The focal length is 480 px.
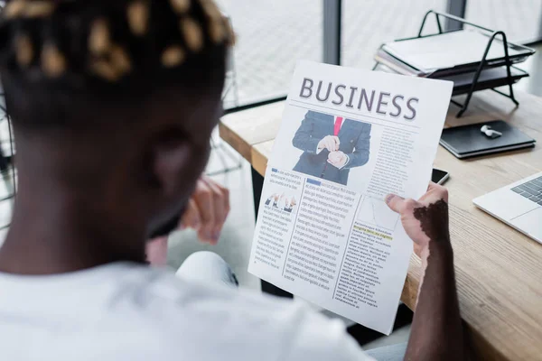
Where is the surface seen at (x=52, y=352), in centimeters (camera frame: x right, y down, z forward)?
(-17, 13, 37)

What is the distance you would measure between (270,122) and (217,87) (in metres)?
0.70

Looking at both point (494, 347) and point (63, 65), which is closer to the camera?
point (63, 65)

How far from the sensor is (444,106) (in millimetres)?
720

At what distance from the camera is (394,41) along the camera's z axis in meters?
1.27

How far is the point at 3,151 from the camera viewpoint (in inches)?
87.4

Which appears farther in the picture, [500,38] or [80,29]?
[500,38]

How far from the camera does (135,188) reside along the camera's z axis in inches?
16.6

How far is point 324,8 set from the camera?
2502mm

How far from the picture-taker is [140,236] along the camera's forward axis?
46cm

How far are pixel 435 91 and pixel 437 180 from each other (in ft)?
0.64

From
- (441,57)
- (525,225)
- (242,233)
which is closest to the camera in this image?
(525,225)

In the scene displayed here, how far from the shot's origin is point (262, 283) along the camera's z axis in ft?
4.35

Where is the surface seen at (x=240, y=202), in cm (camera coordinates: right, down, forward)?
(-13, 10, 210)

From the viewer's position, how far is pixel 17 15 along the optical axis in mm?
366

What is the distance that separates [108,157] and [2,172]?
2.10m

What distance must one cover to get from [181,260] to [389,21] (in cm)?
283

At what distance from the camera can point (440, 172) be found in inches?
34.5

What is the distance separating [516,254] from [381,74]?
337 mm

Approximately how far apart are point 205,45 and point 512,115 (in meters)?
0.92

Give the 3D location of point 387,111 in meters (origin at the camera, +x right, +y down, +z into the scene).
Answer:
(0.18, -0.11, 0.75)

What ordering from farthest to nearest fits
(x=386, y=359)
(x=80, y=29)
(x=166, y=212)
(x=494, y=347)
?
(x=386, y=359)
(x=494, y=347)
(x=166, y=212)
(x=80, y=29)

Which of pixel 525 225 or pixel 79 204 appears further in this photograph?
pixel 525 225
